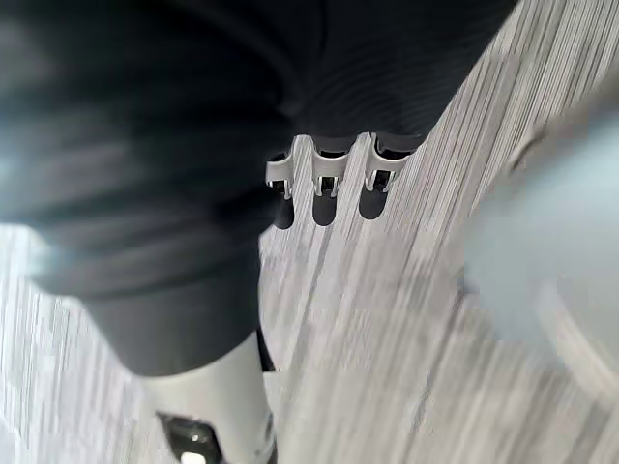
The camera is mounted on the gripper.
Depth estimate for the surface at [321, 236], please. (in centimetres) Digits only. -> 64.3
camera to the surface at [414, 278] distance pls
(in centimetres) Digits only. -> 56.3
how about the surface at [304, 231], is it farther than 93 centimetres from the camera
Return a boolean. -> False
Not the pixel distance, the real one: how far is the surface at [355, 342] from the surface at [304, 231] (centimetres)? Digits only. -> 26.6
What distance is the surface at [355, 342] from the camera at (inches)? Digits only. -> 24.7
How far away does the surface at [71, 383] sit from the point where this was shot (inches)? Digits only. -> 46.7
